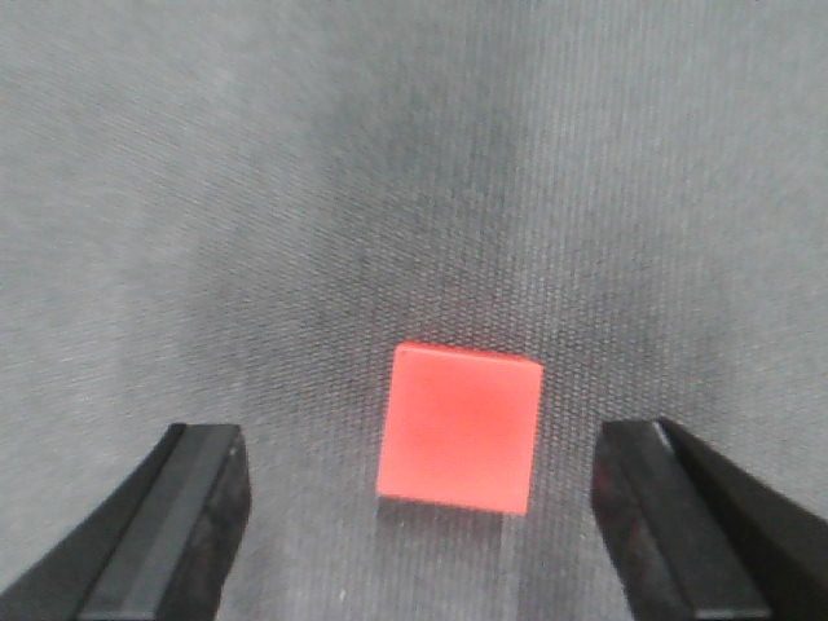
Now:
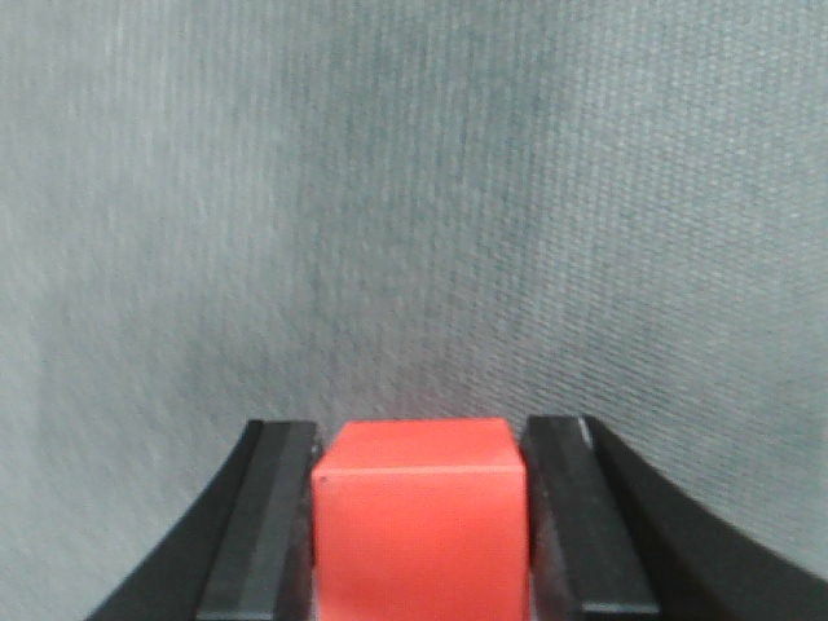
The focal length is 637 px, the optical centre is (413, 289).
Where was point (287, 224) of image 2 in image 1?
[347, 214]
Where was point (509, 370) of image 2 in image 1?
[504, 319]
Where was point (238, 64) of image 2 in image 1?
[315, 103]
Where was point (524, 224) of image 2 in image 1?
[514, 215]
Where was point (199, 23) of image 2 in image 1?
[288, 75]
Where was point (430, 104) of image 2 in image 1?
[448, 131]
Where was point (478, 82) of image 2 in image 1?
[482, 116]
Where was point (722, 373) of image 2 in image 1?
[657, 321]
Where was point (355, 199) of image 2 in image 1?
[395, 197]
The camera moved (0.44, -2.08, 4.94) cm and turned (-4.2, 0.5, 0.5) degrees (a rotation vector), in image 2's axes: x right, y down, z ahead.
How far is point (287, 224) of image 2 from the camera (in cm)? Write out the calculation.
Match in image 1: (347, 214)
Lens distortion: small
With the camera's turn undone = (347, 214) rotated by (4.2, -0.5, -0.5) degrees = (340, 167)
Shift in y = 167 - 224 = -57 px
Pixels from centre = 167 - 289 = -122 px
Depth = (focal length · move down - pixels from centre · move ahead) / shift = (637 · (-2.08) - (-122) · 4.94) / (-57) = (-1324.96 - (-602.68)) / (-57) = -722.28 / (-57) = 12.7 cm
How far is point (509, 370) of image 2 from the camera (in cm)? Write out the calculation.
Match in image 1: (504, 319)
Lens distortion: small
With the camera's turn undone = (504, 319) rotated by (4.2, -0.5, -0.5) degrees = (498, 272)
Shift in y = 272 - 370 = -98 px
Pixels from centre = 272 - 289 = -17 px
Depth = (focal length · move down - pixels from centre · move ahead) / shift = (637 · (-2.08) - (-17) · 4.94) / (-98) = (-1324.96 - (-83.98)) / (-98) = -1240.98 / (-98) = 12.7 cm
